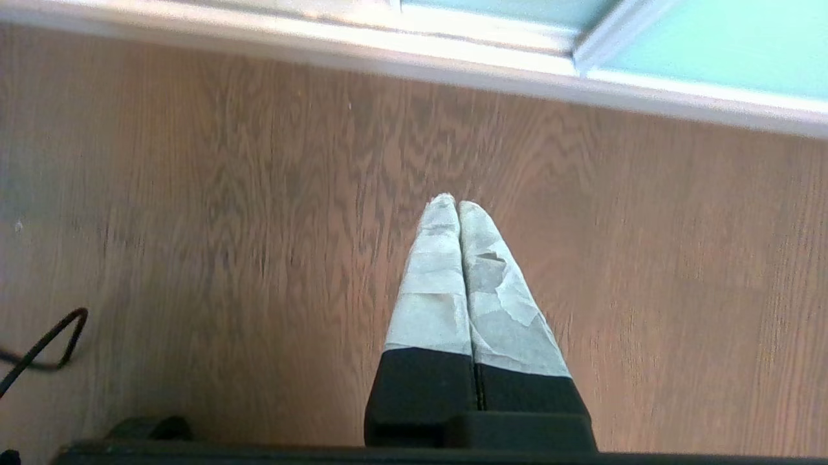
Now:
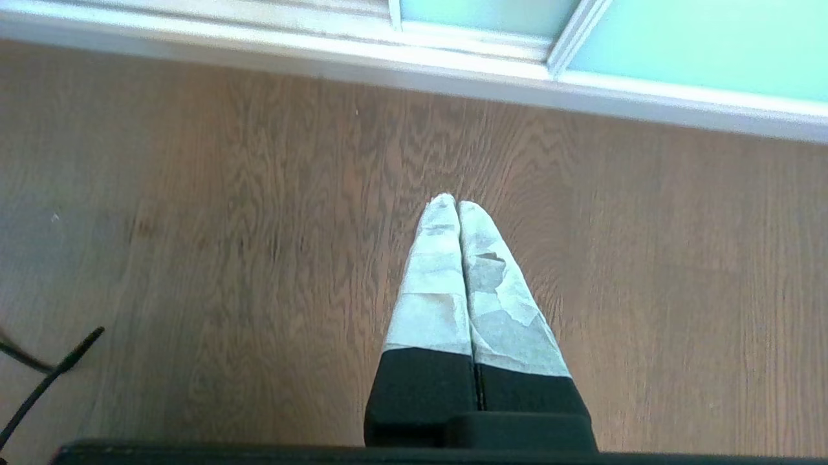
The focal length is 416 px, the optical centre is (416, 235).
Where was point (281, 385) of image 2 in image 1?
[276, 402]
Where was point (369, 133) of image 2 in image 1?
[365, 130]
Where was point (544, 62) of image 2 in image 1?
[570, 54]
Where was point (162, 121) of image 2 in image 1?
[128, 115]
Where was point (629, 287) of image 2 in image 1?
[645, 304]
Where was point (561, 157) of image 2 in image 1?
[580, 161]
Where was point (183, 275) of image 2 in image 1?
[165, 289]
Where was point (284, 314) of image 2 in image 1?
[276, 331]
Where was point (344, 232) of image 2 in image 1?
[338, 244]
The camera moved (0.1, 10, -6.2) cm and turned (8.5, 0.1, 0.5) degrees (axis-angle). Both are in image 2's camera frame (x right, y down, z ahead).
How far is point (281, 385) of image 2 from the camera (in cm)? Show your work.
Match in image 1: (276, 402)
Lens distortion: small
With the camera's turn undone = (276, 402) rotated by (-8.5, -0.1, -0.5) degrees = (266, 480)
Parallax in y = 480 - 385 = 95 px
Pixels from centre = 480 - 235 = 245 px
Depth = (focal length * move down - pixels from centre * move ahead) / parallax = (416 * 10 - 245 * (-6.2)) / 95 = (4160 - (-1519)) / 95 = 5679 / 95 = 59.8 cm
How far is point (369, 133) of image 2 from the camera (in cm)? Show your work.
Match in image 1: (365, 130)
Lens distortion: small
With the camera's turn undone = (365, 130) rotated by (-8.5, -0.1, -0.5) degrees = (365, 194)
Parallax in y = 194 - 133 = 61 px
Pixels from centre = 194 - 235 = -41 px
Depth = (focal length * move down - pixels from centre * move ahead) / parallax = (416 * 10 - (-41) * (-6.2)) / 61 = (4160 - 254.2) / 61 = 3905.8 / 61 = 64.0 cm
